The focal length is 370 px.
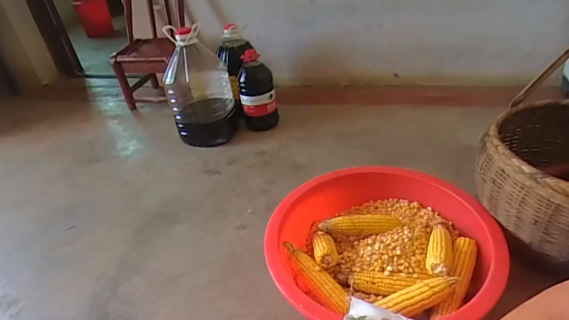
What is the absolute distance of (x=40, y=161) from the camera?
1648mm

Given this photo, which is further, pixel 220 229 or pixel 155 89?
pixel 155 89

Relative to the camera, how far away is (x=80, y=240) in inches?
45.34

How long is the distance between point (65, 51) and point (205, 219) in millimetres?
1940

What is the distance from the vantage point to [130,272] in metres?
1.001

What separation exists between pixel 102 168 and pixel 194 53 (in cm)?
59.2

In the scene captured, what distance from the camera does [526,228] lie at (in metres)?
0.767

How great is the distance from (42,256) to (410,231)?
107.4cm

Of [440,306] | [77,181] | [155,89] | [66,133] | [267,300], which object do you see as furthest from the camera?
[155,89]

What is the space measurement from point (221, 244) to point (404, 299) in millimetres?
551

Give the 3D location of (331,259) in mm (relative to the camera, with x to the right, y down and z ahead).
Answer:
(105, 226, 824)

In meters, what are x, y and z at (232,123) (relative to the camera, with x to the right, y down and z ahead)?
(-0.220, -0.154, 1.559)

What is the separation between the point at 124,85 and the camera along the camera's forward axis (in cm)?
181.7

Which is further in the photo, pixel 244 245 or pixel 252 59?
pixel 252 59

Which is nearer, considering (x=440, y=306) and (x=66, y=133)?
(x=440, y=306)

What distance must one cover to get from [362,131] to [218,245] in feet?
2.396

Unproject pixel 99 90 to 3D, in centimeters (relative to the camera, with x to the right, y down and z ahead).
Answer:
(-113.1, -42.3, 223.7)

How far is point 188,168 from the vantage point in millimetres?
1412

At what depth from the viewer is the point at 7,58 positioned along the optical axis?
2.229 m

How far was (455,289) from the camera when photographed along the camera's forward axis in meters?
0.726

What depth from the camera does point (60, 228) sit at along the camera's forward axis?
121.0cm

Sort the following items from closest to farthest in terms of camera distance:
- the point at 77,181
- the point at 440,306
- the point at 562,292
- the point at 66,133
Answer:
the point at 562,292, the point at 440,306, the point at 77,181, the point at 66,133

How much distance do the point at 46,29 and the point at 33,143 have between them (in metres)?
0.972
